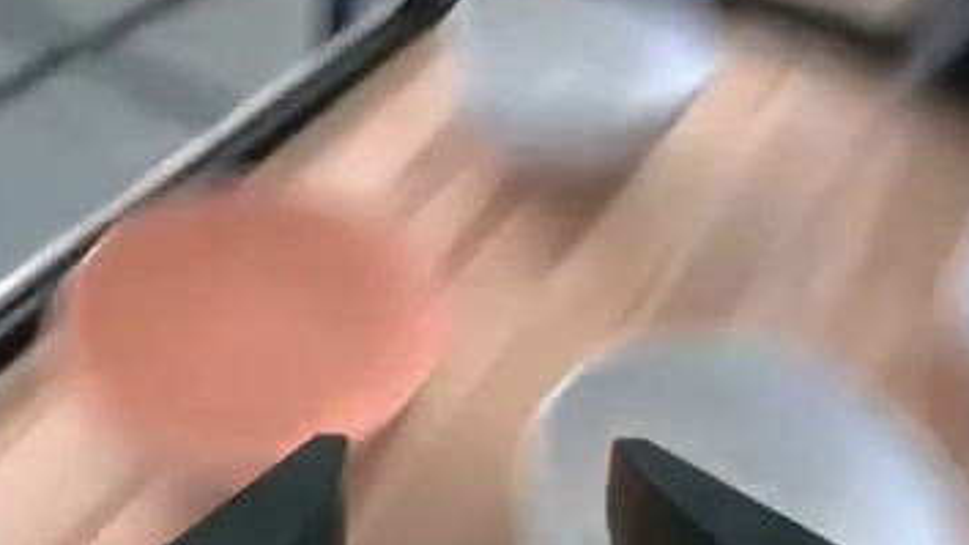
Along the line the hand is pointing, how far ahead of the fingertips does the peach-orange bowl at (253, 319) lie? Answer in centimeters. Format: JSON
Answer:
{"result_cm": 30.1}
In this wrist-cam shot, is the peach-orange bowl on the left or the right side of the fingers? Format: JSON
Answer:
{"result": "left"}
